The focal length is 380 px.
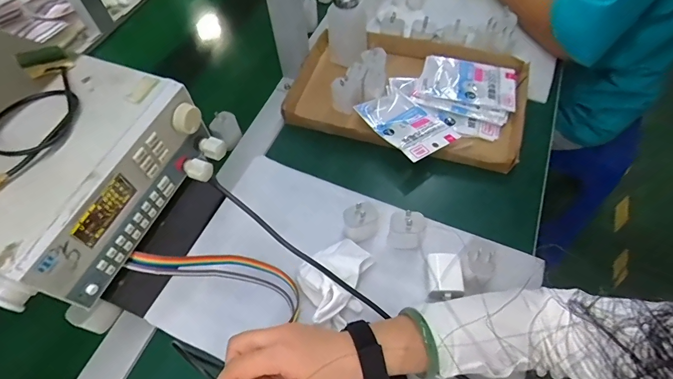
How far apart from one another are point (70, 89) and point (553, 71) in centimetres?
66.9

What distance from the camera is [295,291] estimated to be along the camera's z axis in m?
0.454

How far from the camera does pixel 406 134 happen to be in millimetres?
547

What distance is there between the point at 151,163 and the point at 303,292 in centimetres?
22.3

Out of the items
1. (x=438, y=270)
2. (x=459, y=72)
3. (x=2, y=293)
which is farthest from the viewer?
(x=459, y=72)

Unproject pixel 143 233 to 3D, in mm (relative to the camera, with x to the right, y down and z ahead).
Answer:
(-195, 44, 380)

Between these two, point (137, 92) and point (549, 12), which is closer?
point (137, 92)

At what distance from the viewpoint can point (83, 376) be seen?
474 mm

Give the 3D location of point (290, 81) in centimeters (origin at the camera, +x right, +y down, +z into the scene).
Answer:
(-8.1, -18.8, 65.6)

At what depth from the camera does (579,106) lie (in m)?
0.775

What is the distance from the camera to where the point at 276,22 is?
0.580 m

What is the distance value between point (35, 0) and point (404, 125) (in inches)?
30.06

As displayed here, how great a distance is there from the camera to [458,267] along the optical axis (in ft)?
1.451

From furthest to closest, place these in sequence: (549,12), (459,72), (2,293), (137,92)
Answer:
(549,12), (459,72), (137,92), (2,293)

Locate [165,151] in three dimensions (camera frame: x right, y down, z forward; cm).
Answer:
(-17.0, -3.8, 37.4)

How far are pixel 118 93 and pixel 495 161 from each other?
1.531 ft

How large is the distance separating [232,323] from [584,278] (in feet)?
3.599

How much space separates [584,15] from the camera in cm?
65.2

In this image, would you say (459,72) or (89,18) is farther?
(89,18)

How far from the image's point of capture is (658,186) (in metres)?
1.039

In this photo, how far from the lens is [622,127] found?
31.61 inches

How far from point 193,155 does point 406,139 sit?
286mm
